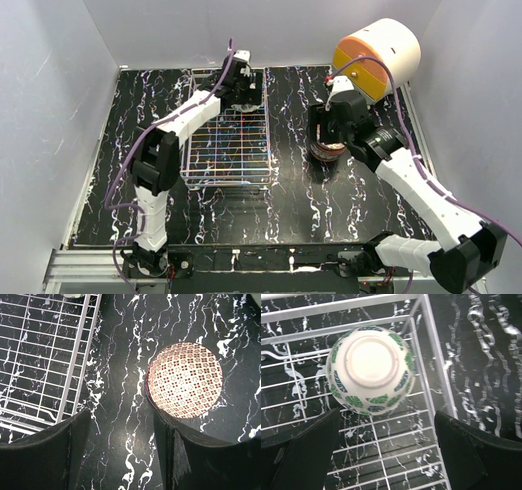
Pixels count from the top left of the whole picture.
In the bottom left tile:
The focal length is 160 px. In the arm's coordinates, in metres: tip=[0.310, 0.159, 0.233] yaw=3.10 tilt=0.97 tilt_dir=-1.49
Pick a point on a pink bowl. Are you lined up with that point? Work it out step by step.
Pink bowl: at (185, 380)
Spot straight below the gripper: (141, 408)
Offset right in the image ≈ 0.083 m
Offset up in the image ≈ 0.049 m
Image right, in the arm's axes = (cos(yaw), sin(yaw)) = (cos(3.10), sin(3.10)) = (-0.999, 0.042)
Image up, in the arm's axes = (-sin(yaw), cos(yaw)) = (-0.042, -0.999)
Move = offset right * image right + offset up * image up = 0.083 * (-0.999, 0.042) + 0.049 * (-0.042, -0.999) = (-0.085, -0.045) m
New position = tip + move = (0.310, 0.159) + (-0.085, -0.045) = (0.225, 0.114) m
Length of the move = sqrt((-0.085)^2 + (-0.045)^2) = 0.096 m
Lined up (within 0.02 m)? 0.096 >= 0.02, so no
